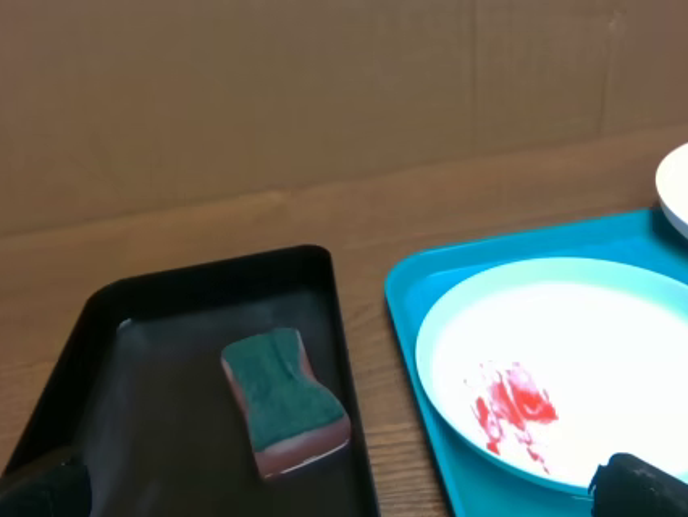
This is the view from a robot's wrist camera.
Relative to the white plate at [641, 361], is the gripper positioned on the left or the right in this image?
left
Which side of the frame must the sponge be shifted toward so it is in line with the gripper?
right
Does moving the gripper forward 7.3cm result in the fingertips stopping short of the sponge? Yes or no?
yes
